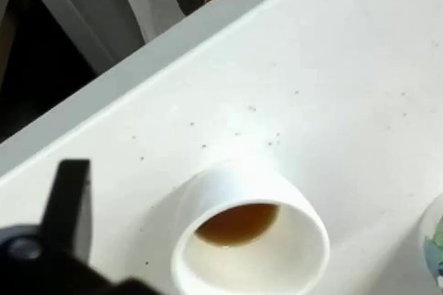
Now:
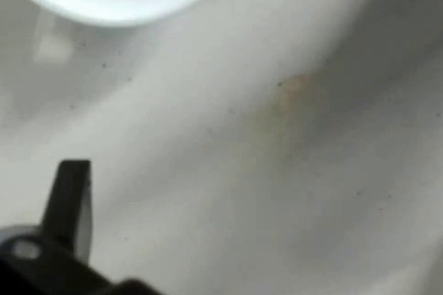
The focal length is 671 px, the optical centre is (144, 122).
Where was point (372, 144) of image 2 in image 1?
out of view
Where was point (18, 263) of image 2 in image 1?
on the gripper
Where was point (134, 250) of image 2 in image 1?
out of view
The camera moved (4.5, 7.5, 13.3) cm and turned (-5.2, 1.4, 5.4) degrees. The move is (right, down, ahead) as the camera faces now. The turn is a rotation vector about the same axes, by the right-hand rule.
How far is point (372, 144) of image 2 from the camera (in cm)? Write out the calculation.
Match in image 1: out of view, so can't triangulate
Depth ≈ 25.0 cm
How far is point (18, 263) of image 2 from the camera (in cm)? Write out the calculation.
Match in image 1: it moves with the camera, so can't triangulate
Depth ≈ 11.1 cm
